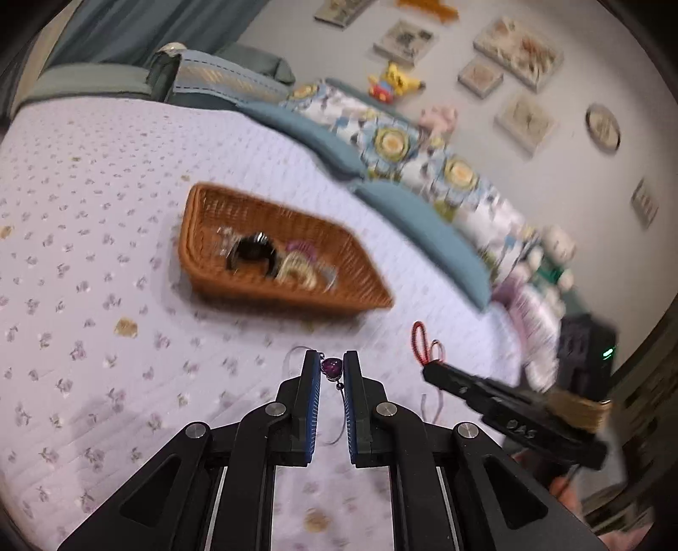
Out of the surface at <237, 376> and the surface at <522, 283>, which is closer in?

The surface at <237, 376>.

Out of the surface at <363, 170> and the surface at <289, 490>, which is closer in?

The surface at <289, 490>.

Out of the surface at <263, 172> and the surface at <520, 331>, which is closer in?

The surface at <263, 172>.

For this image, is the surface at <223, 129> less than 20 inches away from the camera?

No.

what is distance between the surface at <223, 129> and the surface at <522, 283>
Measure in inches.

Around 50.1 inches.

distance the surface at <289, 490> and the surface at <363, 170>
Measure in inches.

Around 39.1 inches.

